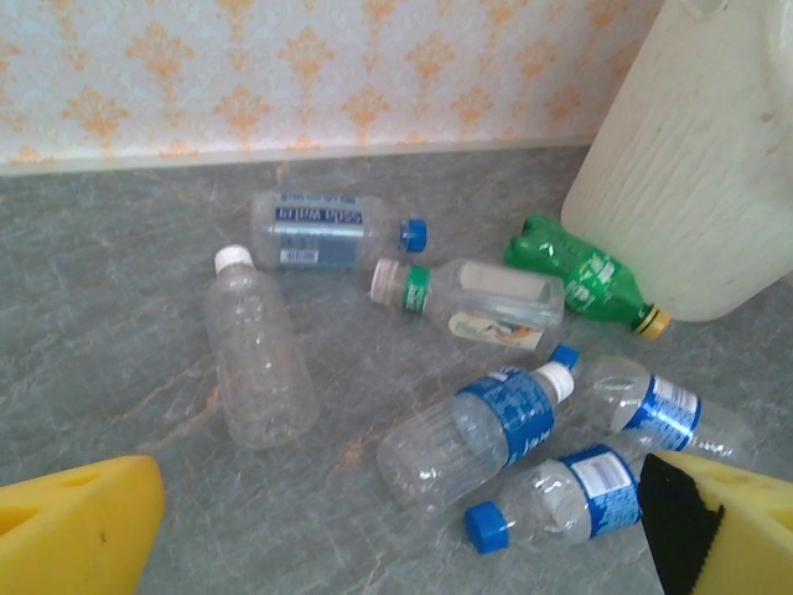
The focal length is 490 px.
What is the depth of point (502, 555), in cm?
33.6
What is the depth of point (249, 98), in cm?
52.6
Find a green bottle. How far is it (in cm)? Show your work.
Pixel: (601, 291)
Endpoints: (518, 236), (664, 330)
Apparent span = √((664 − 518)² + (330 − 236)²) = 174 px
Physical span ≈ 15.7 cm
Distance from the camera = focal length × physical span ÷ apparent span = 490 × 15.7 ÷ 174 = 44.2 cm
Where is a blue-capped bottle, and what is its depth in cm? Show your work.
Pixel: (299, 229)
Endpoints: (251, 228), (426, 233)
Apparent span = √((426 − 251)² + (233 − 228)²) = 175 px
Physical span ≈ 15.9 cm
Distance from the camera = focal length × physical span ÷ apparent span = 490 × 15.9 ÷ 175 = 44.5 cm
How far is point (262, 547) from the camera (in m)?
0.31
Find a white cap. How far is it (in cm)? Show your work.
Pixel: (232, 254)
Endpoints: (214, 261), (249, 253)
Apparent span = √((249 − 214)² + (261 − 253)²) = 36 px
Physical span ≈ 2.9 cm
Distance from the camera = focal length × physical span ÷ apparent span = 490 × 2.9 ÷ 36 = 39.5 cm
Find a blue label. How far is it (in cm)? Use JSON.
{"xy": [604, 476], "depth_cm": 32.3}
